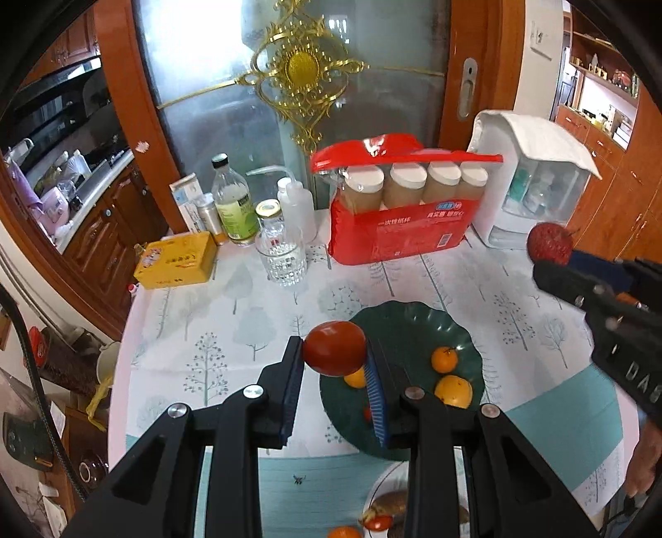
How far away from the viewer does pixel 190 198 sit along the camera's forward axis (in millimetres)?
486

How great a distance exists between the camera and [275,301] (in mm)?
439

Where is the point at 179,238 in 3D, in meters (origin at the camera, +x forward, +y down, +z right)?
(0.491, -0.092, -0.333)

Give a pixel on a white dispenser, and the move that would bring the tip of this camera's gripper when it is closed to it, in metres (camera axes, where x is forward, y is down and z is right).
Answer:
(533, 182), offset (0.238, -0.237, 0.421)

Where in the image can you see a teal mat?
[567,438]

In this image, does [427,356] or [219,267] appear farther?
[219,267]

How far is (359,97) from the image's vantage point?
0.412 m

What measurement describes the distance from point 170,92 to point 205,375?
0.543 metres

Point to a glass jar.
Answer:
(281, 252)

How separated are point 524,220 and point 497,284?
14.5cm

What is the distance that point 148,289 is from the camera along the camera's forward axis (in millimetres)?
469

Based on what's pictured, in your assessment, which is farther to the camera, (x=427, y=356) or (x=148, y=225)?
(x=148, y=225)

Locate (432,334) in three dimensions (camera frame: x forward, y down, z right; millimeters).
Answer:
(372, 85, 162)

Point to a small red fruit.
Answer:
(367, 412)

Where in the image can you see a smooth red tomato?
[334,347]

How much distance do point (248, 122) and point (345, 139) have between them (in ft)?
0.691

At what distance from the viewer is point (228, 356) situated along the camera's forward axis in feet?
1.236

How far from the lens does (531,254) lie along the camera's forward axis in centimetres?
11.5

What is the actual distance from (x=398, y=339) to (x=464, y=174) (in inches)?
11.38

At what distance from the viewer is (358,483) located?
257mm

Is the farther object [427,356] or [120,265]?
[120,265]

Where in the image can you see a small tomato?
[377, 522]

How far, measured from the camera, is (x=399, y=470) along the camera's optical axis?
26.3cm
